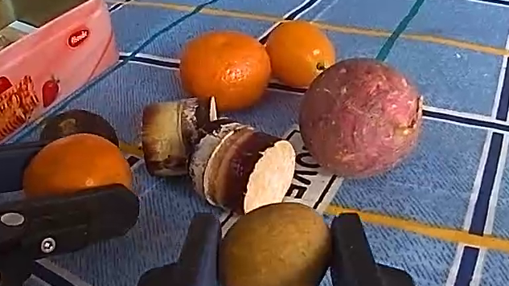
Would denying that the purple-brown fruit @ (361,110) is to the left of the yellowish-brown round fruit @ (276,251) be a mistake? No.
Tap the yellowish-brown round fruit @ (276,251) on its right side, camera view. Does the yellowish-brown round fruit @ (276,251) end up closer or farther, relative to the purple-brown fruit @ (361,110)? Farther.
